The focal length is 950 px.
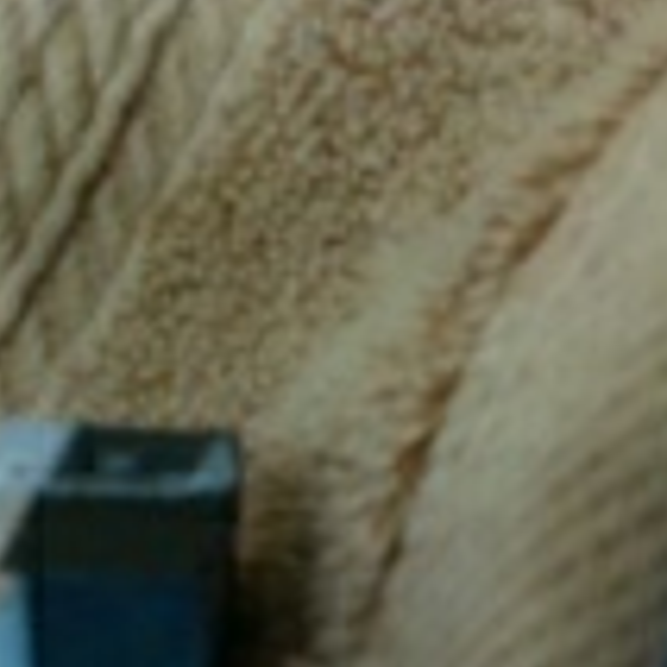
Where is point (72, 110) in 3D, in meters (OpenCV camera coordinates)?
(-0.034, -0.029, 0.128)

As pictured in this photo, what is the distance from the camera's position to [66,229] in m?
0.130

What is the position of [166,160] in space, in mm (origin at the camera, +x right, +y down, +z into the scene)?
(-22, -23, 128)

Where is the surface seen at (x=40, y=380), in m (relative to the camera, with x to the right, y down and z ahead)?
(-0.040, 0.007, 0.133)

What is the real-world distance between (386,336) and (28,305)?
0.052 m

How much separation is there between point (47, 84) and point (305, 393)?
5.3cm

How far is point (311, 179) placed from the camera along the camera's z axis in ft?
0.311

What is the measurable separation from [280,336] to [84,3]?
0.050 metres

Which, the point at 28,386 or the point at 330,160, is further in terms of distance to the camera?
the point at 28,386

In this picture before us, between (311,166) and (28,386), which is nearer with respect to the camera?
(311,166)

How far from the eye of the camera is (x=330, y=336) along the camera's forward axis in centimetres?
11.8

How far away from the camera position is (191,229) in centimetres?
12.7

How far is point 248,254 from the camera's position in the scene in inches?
4.84

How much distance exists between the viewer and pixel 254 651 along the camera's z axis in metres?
0.099

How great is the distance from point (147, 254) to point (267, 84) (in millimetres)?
27

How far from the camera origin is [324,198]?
94mm

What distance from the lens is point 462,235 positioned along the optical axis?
0.113 meters

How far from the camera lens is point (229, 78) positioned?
125 mm
